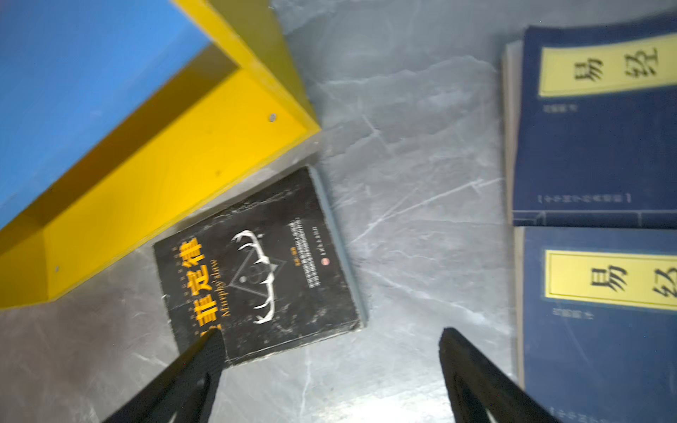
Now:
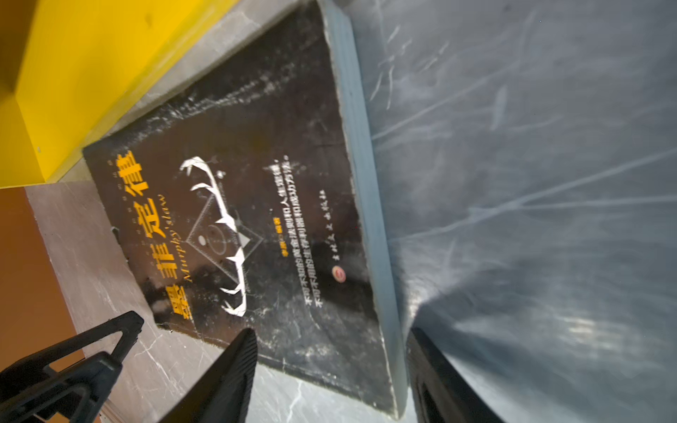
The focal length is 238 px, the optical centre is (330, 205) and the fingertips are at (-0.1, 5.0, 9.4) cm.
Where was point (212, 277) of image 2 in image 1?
[248, 303]
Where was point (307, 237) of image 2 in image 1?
[309, 250]
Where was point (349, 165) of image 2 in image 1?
[323, 214]
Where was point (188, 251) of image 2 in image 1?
[230, 292]
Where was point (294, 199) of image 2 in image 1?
[302, 235]
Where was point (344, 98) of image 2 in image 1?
[318, 193]
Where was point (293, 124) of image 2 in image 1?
[300, 204]
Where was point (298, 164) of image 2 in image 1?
[303, 219]
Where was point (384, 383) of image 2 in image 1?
[353, 309]
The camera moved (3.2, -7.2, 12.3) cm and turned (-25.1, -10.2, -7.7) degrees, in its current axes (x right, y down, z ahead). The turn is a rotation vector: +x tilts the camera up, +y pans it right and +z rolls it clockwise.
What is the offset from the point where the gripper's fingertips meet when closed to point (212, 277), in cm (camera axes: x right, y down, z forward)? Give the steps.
Match in image 1: (248, 303)
Lens distortion: small
Corrected for the turn = (248, 303) rotated by (25.1, 10.2, 7.7) degrees = (293, 184)
Shift in y = 184 - 277 = -93 px
Pixels from centre = 184 - 205 = -21 px
Depth = (focal length * move down - pixels from centre * move ahead) / shift = (238 * (-7.2) - (-21) * 12.3) / (-93) = (-1713.6 - (-258.3)) / (-93) = -1455.3 / (-93) = 15.6 cm
Right of the camera ~ -7.8 cm
Down from the camera ~ 4.5 cm
From the fingertips = (right, down, depth) - fingertips = (-7.8, 4.5, 15.6) - (-0.1, 5.0, 9.4) = (-7.7, -0.5, 6.2) cm
Is that point where the fingertips would close? no
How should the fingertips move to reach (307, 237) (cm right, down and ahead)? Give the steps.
Match in image 1: (309, 250)
Lens distortion: small
Corrected for the turn = (309, 250) rotated by (25.1, 10.2, 7.7) degrees = (353, 144)
Shift in y = 144 - 237 = -93 px
Pixels from centre = 144 - 205 = -61 px
Depth = (focal length * move down - pixels from centre * move ahead) / shift = (238 * (-7.2) - (-61) * 12.3) / (-93) = (-1713.6 - (-750.3)) / (-93) = -963.3 / (-93) = 10.4 cm
Right of the camera = (x - centre x) * depth / focal length = (307 - 330) * 10.4 / 238 = -1.0 cm
Down from the camera = (y - centre y) * depth / focal length = (237 - 205) * 10.4 / 238 = 1.4 cm
From the fingertips = (right, down, depth) - fingertips = (-1.0, 1.4, 10.4) - (-0.1, 5.0, 9.4) = (-0.9, -3.6, 1.0) cm
Is that point where the fingertips would close? no
